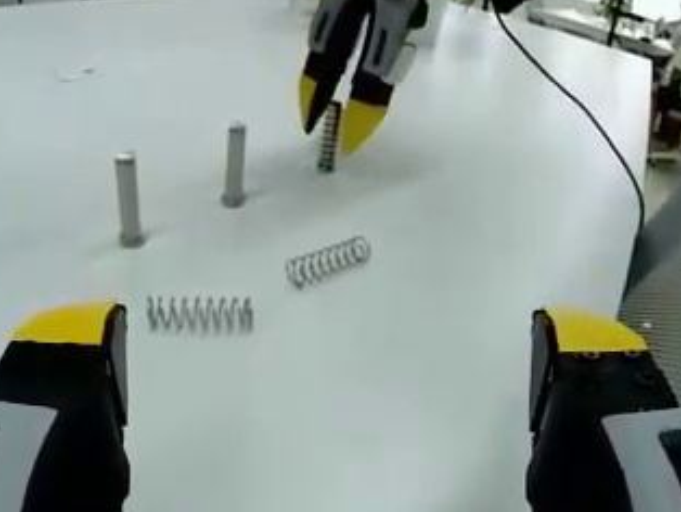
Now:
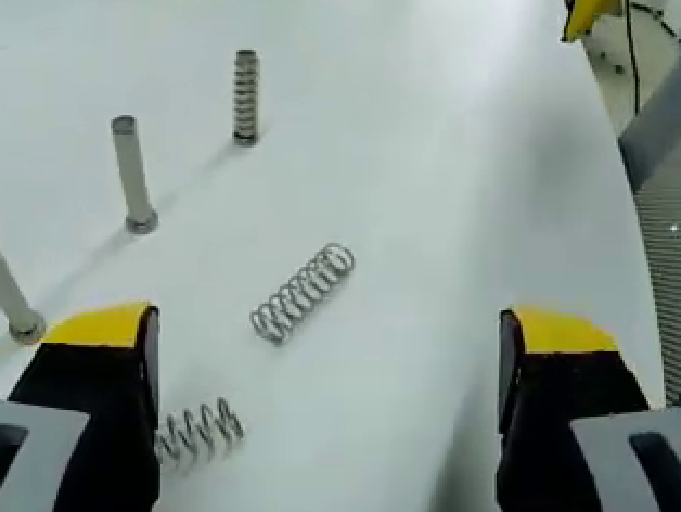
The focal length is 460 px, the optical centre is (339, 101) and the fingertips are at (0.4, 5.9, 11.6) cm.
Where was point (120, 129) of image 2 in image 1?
[233, 134]
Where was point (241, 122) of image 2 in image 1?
[325, 154]
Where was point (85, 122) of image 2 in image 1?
[206, 130]
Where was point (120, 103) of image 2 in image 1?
[237, 123]
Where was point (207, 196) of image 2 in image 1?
[285, 194]
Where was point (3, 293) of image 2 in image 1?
[127, 208]
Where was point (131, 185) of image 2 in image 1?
[232, 174]
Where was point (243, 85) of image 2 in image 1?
[330, 127]
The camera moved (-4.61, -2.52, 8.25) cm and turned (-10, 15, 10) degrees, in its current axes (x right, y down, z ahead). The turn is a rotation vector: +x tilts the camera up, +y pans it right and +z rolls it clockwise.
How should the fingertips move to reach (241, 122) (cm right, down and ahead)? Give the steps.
Match in image 1: (325, 154)
Lens distortion: small
Corrected for the turn = (325, 154) rotated by (10, -15, -10) degrees = (204, 86)
Disparity in x = 204 - 241 = -37 px
Pixels from centre = 204 - 339 = -135 px
Depth = (focal length × move right - pixels from centre × move ahead) / disparity = (460 × (-4.61) - (-135) × 8.25) / (-37) = (-2120.6 - (-1113.75)) / (-37) = -1006.85 / (-37) = 27.2 cm
Right of the camera = (x - centre x) × depth / focal length = (241 - 339) × 27.2 / 460 = -5.8 cm
Down from the camera = (y - centre y) × depth / focal length = (122 - 101) × 27.2 / 460 = 1.2 cm
From the fingertips = (right, down, depth) - fingertips = (-5.8, 1.2, 27.2) - (0.4, 5.9, 11.6) = (-6.2, -4.7, 15.6) cm
Between the fingers? no
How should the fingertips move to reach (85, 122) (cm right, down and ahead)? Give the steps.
Match in image 1: (206, 130)
Lens distortion: noticeable, but triangulation still works here
Corrected for the turn = (206, 130) rotated by (10, -15, -10) degrees = (63, 85)
Disparity in y = 85 - 122 = -37 px
Pixels from centre = 85 - 101 = -16 px
Depth = (focal length × move down - pixels from centre × move ahead) / disparity = (460 × (-2.52) - (-16) × 8.25) / (-37) = (-1159.2 - (-132)) / (-37) = -1027.2 / (-37) = 27.8 cm
Right of the camera ≈ -17.2 cm
Down from the camera ≈ 1.4 cm
From the fingertips = (right, down, depth) - fingertips = (-17.2, 1.4, 27.8) - (0.4, 5.9, 11.6) = (-17.6, -4.5, 16.2) cm
Between the fingers? no
